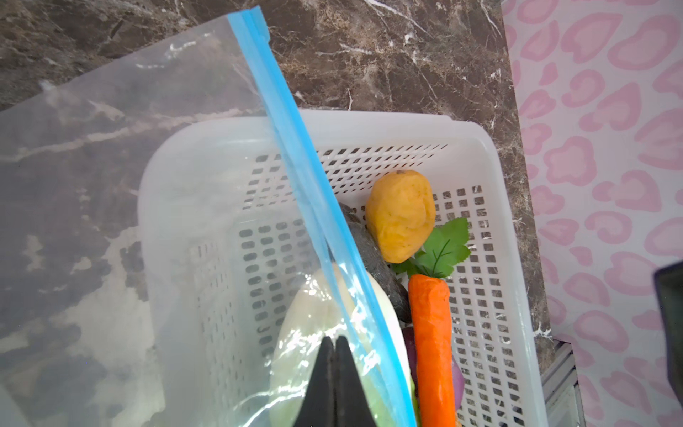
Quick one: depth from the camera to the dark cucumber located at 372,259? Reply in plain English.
Around 21.8 centimetres.

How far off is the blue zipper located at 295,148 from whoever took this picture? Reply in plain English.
About 11.1 centimetres.

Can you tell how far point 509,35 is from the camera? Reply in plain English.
53.5 centimetres or so.

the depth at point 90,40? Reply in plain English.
Looks like 16.9 centimetres.

